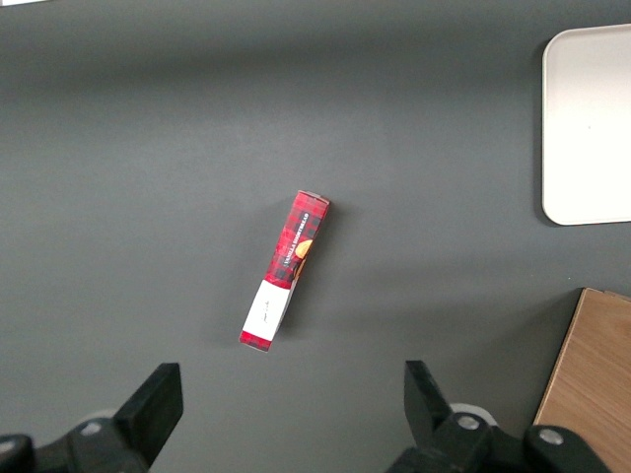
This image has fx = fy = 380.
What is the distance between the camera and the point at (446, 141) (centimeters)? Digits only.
53.6
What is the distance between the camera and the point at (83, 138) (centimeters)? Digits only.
55.5
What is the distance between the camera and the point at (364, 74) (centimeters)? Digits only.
52.9
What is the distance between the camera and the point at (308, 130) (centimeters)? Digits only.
54.3
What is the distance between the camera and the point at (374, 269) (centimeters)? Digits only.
56.5
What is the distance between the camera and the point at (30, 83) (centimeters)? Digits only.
54.6
